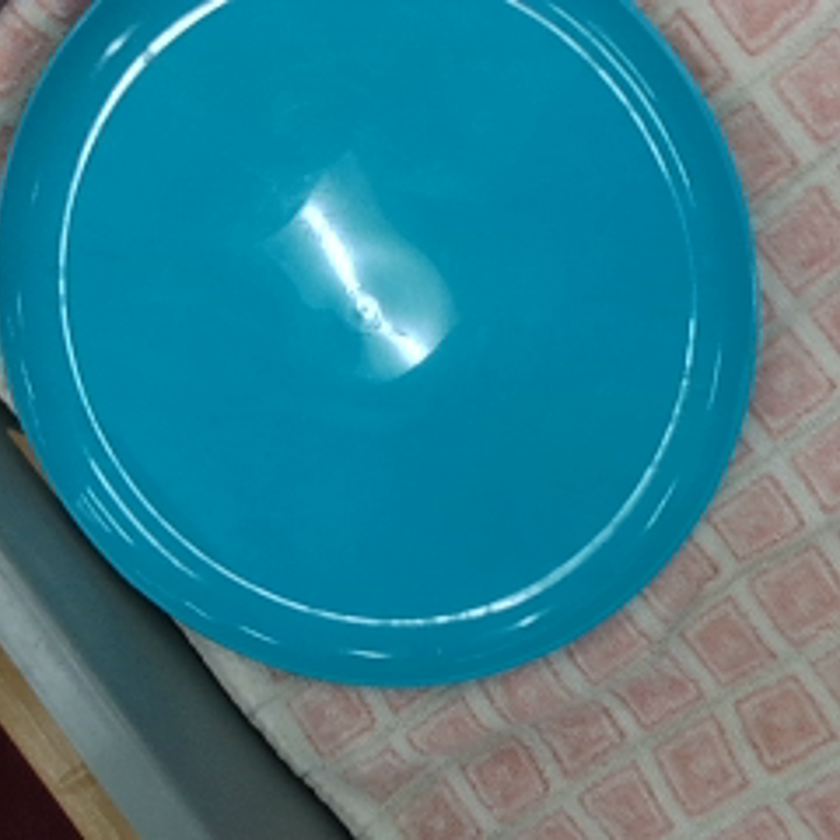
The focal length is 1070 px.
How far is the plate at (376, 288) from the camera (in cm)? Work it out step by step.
Actual size ≈ 17.6 cm
Edge pixels: (5, 343), (754, 343)
Size in the image = 754 - 5 = 749 px
Depth = focal length · actual size / size in the image = 1070 · 17.6 / 749 = 25.1 cm
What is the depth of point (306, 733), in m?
0.265
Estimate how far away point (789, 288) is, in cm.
23.2
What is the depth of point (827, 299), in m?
0.232
